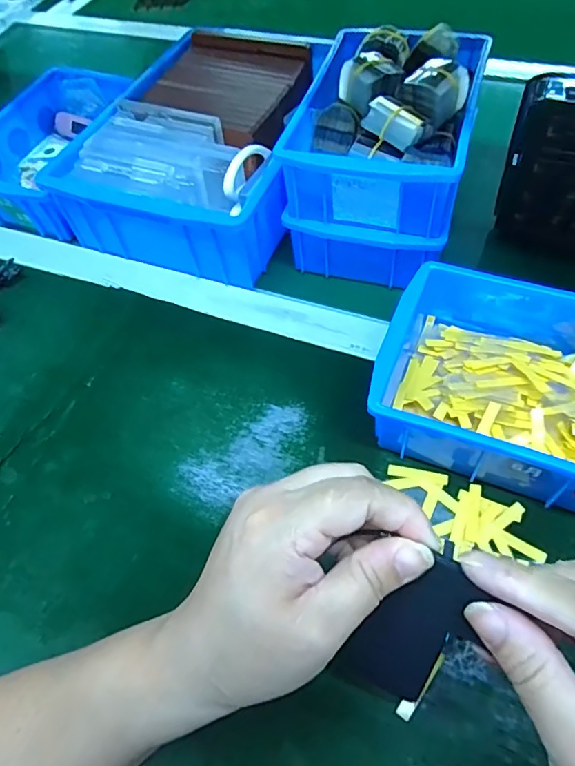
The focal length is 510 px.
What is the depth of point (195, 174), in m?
0.468
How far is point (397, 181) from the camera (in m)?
0.375
